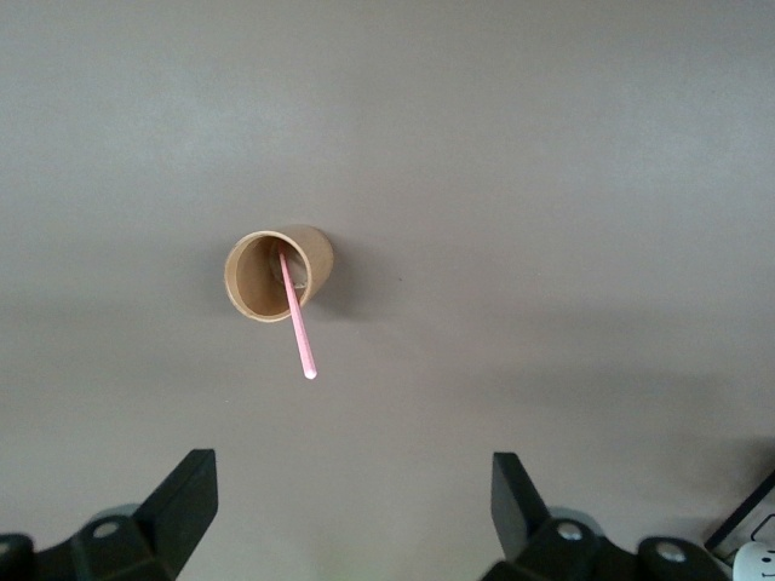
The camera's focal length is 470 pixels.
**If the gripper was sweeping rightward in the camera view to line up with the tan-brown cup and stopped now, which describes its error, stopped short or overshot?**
overshot

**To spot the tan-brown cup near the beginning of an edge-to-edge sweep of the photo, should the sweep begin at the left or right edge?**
left

